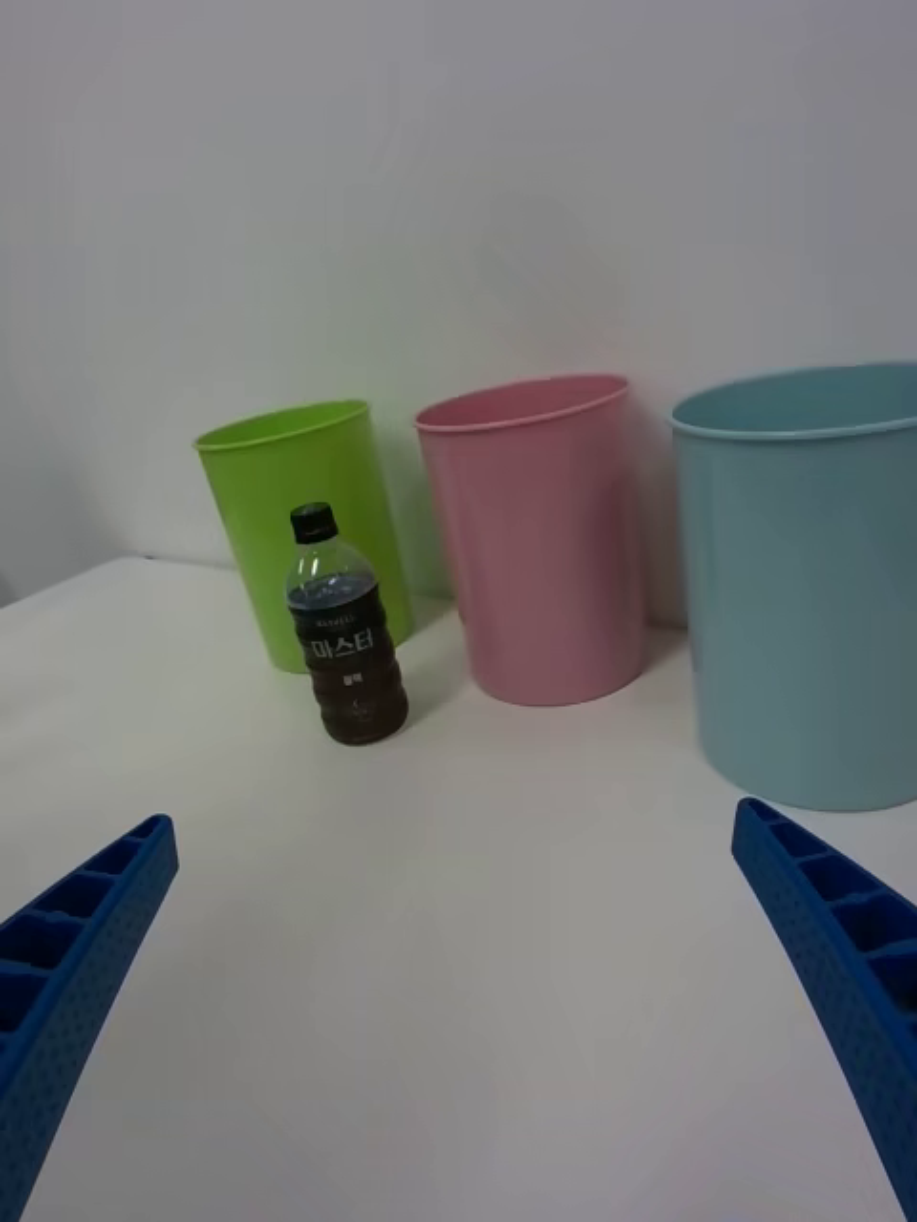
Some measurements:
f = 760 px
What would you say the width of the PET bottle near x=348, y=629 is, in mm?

65 millimeters

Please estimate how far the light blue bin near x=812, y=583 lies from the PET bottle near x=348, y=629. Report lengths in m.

About 0.303 meters apart.

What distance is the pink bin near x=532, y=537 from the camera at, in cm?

Its depth is about 51.6 centimeters.

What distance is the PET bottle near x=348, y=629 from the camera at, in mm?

The depth is 535 millimeters.

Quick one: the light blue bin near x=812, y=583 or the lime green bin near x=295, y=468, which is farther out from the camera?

The lime green bin sits farther back.

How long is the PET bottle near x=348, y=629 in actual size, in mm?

I'd put the PET bottle near x=348, y=629 at 187 millimeters.

